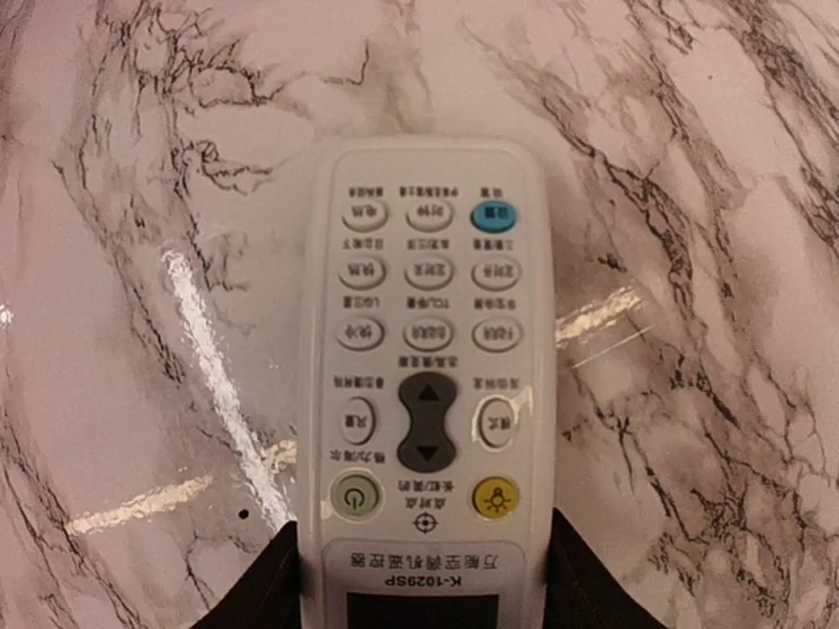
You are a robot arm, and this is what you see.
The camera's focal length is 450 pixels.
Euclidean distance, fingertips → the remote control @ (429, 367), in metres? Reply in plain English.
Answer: Straight-line range from the fingertips to the remote control @ (429, 367): 0.043 m.
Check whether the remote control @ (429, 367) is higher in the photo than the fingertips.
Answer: Yes.
